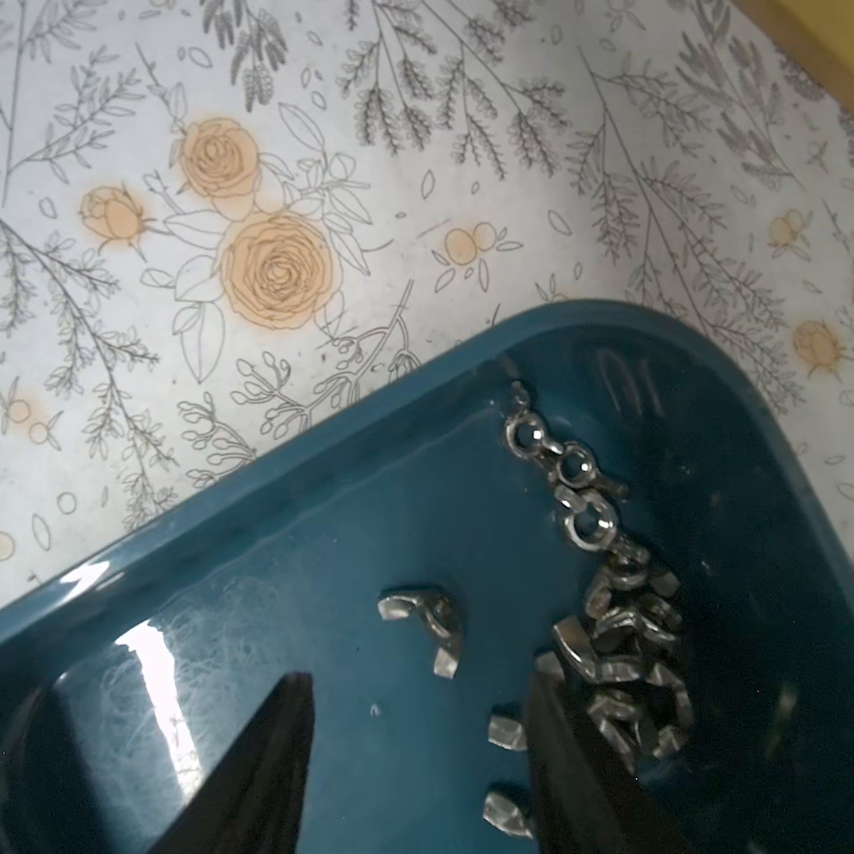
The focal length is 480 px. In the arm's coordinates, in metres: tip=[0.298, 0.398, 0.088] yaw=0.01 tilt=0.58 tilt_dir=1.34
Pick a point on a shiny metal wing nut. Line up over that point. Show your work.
Shiny metal wing nut: pixel (504, 813)
Spot straight below the gripper: (390, 611)
Error right in the image ≈ 0.038 m
Error up in the image ≈ -0.062 m
Image right, in the arm's axes = (cos(yaw), sin(yaw)) = (cos(0.01), sin(0.01)) = (1.000, 0.010)
Image up, in the arm's axes = (-sin(yaw), cos(yaw)) = (-0.010, 1.000)
Move = error right × image right + error up × image up = 0.038 × (1.000, 0.010) + (-0.062) × (-0.010, 1.000) = (0.039, -0.062) m
New position = tip + move = (0.298, 0.398) + (0.039, -0.062) = (0.337, 0.336) m
Distance to move = √(0.039² + (-0.062)²) = 0.073 m
Lined up before moving (within 0.02 m)? 0.073 ≥ 0.02, so no
